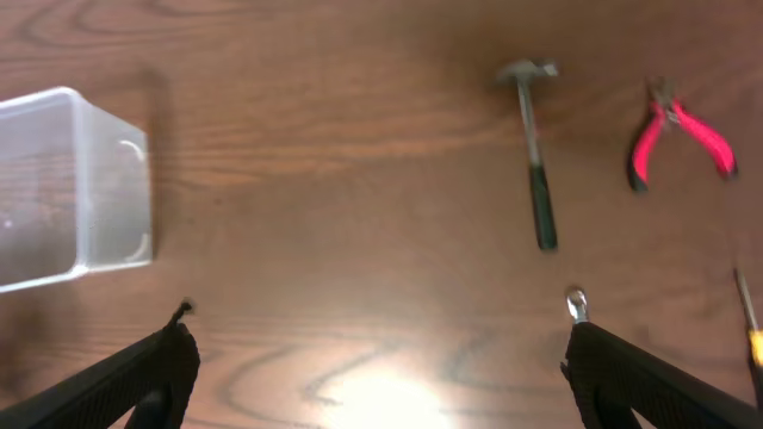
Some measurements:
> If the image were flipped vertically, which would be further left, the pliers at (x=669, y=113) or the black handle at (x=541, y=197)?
The black handle.
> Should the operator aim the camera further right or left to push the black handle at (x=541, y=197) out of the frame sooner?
Left.
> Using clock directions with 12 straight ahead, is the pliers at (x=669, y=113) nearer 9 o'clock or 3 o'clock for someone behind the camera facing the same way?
3 o'clock.
